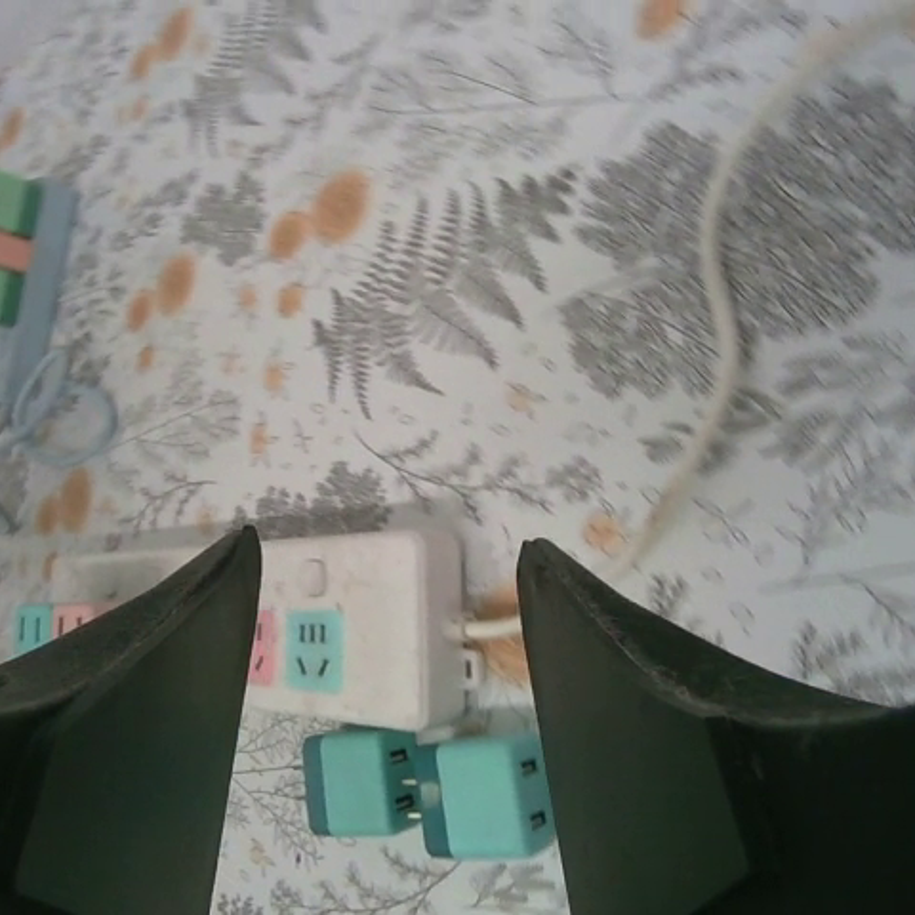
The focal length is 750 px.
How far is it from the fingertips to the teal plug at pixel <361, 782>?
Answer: 0.194 meters
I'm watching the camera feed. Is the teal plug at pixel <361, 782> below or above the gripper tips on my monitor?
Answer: below
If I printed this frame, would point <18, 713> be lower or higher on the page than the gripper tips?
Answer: lower
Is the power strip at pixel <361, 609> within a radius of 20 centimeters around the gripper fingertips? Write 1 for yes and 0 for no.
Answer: 1
